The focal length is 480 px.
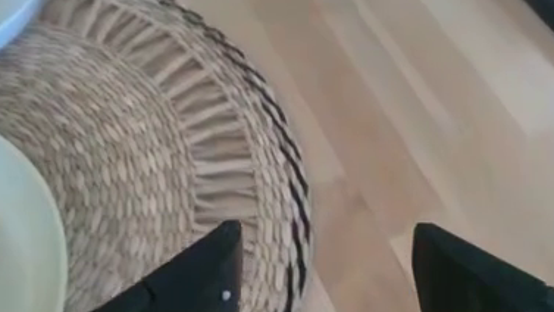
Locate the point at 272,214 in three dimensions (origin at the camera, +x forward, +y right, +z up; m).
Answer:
(0.270, -0.002, -0.033)

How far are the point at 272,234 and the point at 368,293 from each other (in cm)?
6.1

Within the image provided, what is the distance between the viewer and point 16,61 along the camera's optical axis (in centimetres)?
30.2

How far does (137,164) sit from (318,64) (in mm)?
146

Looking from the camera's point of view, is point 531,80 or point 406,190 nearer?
point 406,190

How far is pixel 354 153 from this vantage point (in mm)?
305

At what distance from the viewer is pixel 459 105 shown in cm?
34.0

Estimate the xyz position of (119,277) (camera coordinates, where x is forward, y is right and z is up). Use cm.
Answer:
(23.8, -7.9, -6.1)

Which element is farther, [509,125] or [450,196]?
[509,125]

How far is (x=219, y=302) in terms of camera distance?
0.08m

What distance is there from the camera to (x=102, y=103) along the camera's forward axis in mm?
293

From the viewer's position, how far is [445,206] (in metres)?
0.29

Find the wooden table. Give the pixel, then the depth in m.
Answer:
[435, 100], 0.338 m

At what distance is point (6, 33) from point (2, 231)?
0.414 feet

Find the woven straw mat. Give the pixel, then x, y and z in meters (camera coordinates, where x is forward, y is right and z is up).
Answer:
(185,159), at (0.280, -0.053, -0.002)

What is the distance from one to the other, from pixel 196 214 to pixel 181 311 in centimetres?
20.2

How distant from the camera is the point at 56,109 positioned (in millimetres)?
287

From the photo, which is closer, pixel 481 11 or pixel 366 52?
pixel 366 52

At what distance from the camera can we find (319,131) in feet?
1.02
